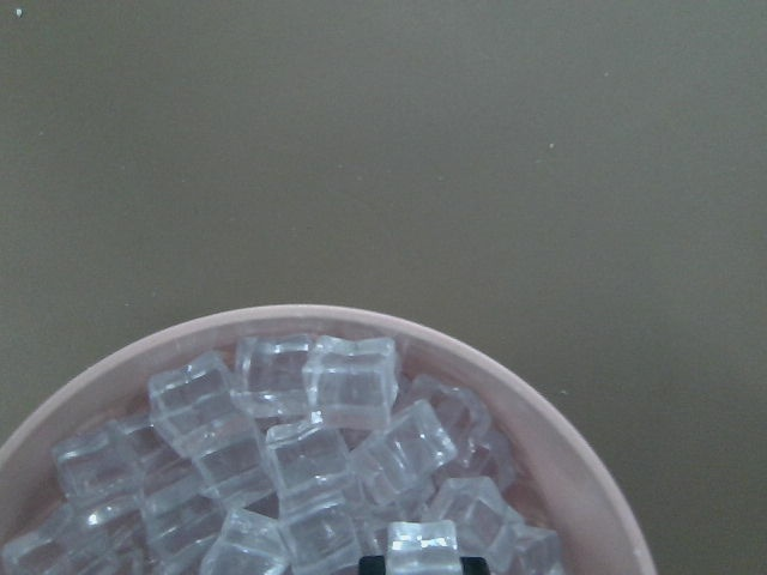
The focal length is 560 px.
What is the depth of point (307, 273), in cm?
24.9
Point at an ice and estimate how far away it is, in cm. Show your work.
Position in the image: (350, 376)
Edges: (304, 381), (396, 383)
Span in pixels = √((396 - 304)² + (383 - 381)²) = 92 px
Physical span ≈ 2.8 cm
Depth = focal length × physical span / span in pixels = 560 × 2.8 / 92 = 17.0 cm
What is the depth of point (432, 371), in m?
0.175
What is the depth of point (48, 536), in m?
0.166
